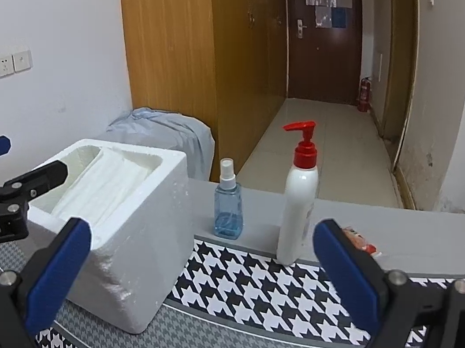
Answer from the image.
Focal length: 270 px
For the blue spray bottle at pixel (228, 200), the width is 4 centimeters.
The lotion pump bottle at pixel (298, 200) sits 29 centimeters from the camera.
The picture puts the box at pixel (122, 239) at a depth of 21 centimeters.
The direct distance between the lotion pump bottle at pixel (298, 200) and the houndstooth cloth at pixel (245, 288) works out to 14 centimeters.
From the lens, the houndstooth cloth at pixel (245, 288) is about 31 centimeters away.
